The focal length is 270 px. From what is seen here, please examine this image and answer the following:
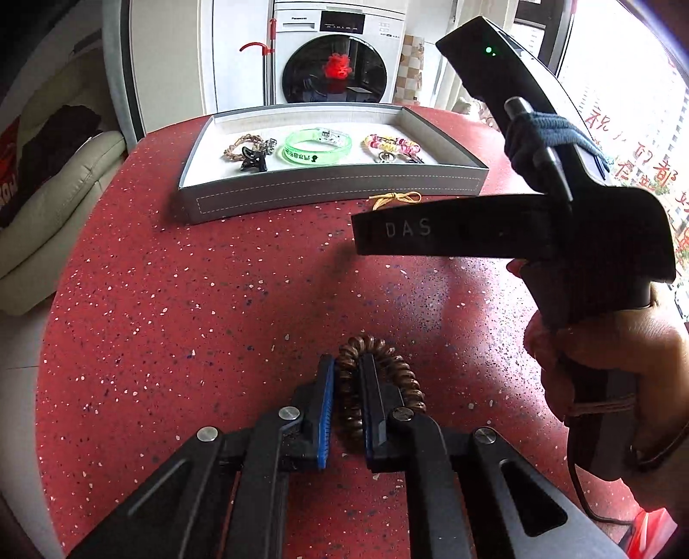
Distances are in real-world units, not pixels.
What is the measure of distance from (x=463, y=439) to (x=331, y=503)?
0.07 metres

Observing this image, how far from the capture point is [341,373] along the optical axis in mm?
123

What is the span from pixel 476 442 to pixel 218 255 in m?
0.18

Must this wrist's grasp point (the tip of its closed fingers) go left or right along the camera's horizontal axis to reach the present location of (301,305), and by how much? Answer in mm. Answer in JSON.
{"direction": "left", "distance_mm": 27}

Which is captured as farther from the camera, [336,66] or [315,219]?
[336,66]

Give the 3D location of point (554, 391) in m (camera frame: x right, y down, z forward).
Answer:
(0.097, 0.046, 0.091)

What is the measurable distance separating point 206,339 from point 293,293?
0.06m

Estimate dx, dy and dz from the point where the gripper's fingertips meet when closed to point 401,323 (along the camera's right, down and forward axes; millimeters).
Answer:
(33, -18, 24)

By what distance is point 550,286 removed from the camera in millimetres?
65

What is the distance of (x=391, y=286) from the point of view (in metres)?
0.17

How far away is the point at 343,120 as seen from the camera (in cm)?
33.4

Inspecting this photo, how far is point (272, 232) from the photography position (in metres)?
0.19

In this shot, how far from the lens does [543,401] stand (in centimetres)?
12.9

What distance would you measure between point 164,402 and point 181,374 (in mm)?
20

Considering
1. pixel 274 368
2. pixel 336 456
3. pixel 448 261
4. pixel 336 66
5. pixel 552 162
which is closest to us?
pixel 552 162

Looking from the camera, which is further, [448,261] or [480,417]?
[448,261]

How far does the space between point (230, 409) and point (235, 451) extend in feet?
0.19

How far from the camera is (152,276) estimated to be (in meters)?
0.16

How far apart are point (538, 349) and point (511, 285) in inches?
4.05

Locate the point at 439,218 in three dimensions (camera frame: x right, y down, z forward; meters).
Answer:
(0.032, -0.026, 0.086)

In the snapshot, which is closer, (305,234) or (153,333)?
(153,333)

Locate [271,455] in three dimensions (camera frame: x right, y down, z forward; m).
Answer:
(-0.021, 0.043, 0.060)

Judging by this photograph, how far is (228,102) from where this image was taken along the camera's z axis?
903 mm

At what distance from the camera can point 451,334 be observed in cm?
15.4

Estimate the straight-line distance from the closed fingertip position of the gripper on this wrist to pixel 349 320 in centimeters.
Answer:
3.0

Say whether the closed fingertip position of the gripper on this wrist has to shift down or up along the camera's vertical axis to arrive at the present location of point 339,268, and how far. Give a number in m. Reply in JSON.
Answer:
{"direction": "up", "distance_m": 0.052}

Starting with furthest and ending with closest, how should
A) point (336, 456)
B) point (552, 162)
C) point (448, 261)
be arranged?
1. point (448, 261)
2. point (336, 456)
3. point (552, 162)
